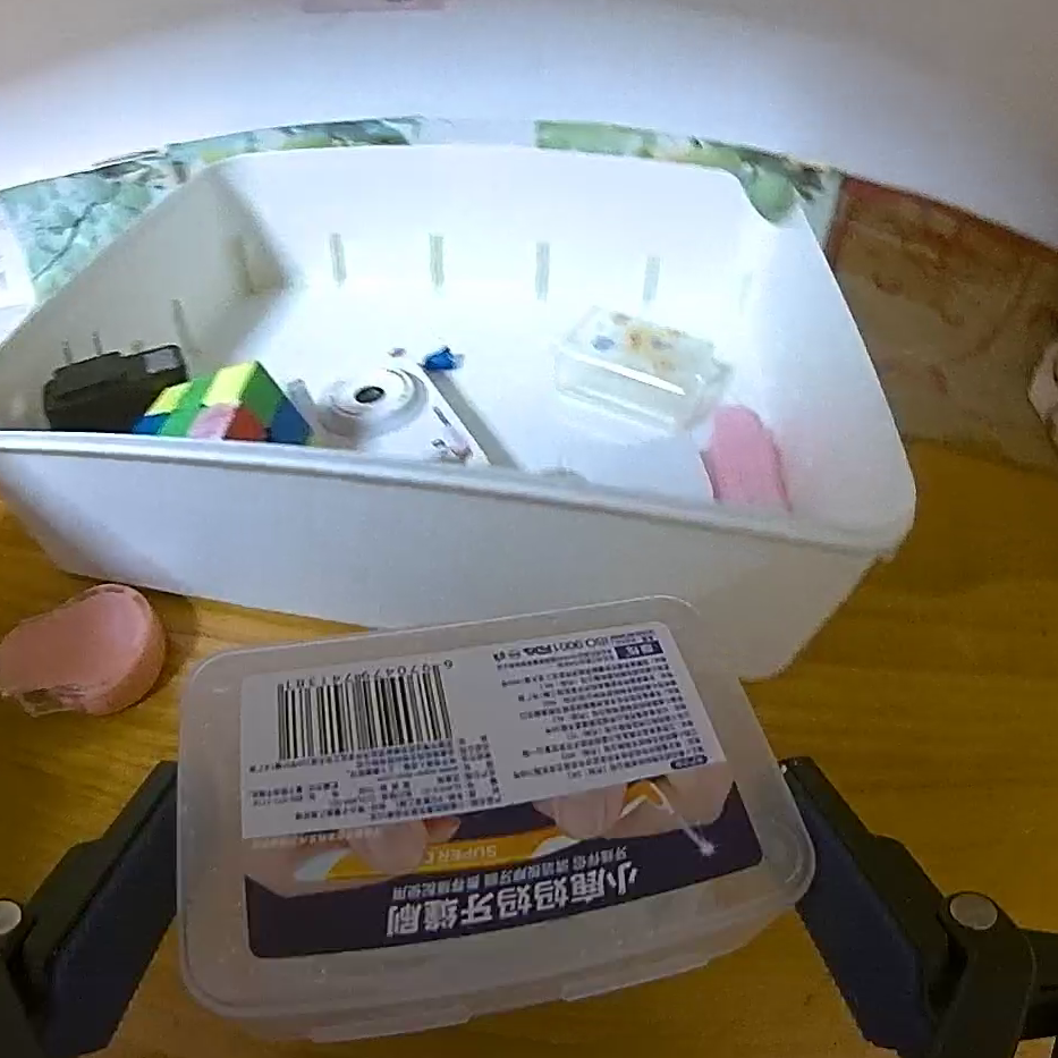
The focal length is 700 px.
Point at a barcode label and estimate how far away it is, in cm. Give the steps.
Location: (366, 711)
Edge pixels: (278, 723), (446, 702)
Span in pixels = √((446 − 278)² + (723 − 702)²) = 169 px
Real span ≈ 2.6 cm
Distance = focal length × real span ÷ span in pixels = 700 × 2.6 ÷ 169 = 10.8 cm
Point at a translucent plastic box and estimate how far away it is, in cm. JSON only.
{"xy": [430, 824], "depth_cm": 9.0}
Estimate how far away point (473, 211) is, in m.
0.34
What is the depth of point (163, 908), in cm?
8.8
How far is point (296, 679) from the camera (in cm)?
10.5
